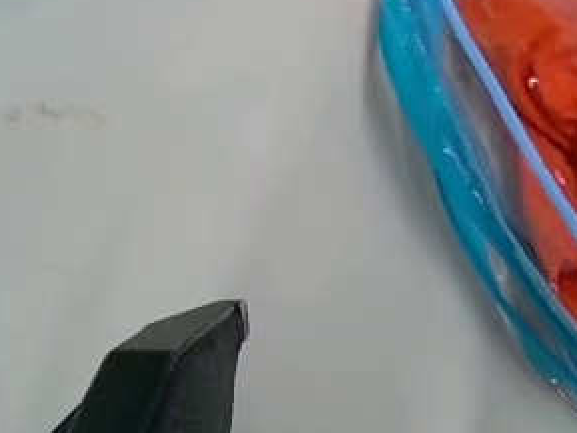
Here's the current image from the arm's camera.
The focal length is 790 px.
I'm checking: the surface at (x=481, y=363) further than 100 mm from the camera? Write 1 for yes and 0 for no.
1
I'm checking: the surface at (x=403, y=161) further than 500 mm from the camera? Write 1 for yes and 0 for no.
0
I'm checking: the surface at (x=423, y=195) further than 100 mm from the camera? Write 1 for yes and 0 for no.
1
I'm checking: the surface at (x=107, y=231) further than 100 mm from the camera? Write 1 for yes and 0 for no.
1
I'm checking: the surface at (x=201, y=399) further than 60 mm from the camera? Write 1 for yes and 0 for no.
1
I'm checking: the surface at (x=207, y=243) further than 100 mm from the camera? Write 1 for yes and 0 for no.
1
